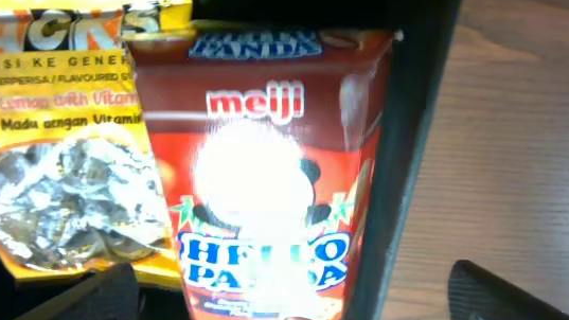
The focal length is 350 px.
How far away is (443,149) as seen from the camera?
18.6 cm

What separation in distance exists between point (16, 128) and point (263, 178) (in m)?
0.11

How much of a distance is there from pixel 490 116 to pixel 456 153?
0.082 ft

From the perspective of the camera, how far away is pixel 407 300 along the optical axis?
0.799 ft

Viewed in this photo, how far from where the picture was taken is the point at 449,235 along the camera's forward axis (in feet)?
0.70

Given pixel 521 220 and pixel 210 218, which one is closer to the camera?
pixel 210 218

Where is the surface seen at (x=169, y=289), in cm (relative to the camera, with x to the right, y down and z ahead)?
(-6.3, 7.0, 18.6)

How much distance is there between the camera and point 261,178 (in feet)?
0.32

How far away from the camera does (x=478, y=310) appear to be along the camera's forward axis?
0.254 ft

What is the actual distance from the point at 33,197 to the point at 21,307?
0.08m

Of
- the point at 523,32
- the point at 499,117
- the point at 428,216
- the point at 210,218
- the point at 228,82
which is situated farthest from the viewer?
the point at 428,216

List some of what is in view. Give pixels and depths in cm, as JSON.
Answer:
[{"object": "red Hello Panda box", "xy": [270, 217], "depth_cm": 10.4}]

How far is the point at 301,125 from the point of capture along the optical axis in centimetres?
8.8

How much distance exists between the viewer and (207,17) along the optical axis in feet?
0.49

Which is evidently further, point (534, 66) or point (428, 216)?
point (428, 216)

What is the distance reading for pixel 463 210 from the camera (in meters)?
0.21

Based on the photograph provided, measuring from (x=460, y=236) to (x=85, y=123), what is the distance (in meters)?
0.22

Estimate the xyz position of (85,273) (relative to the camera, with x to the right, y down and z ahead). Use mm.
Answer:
(-103, 59, 177)
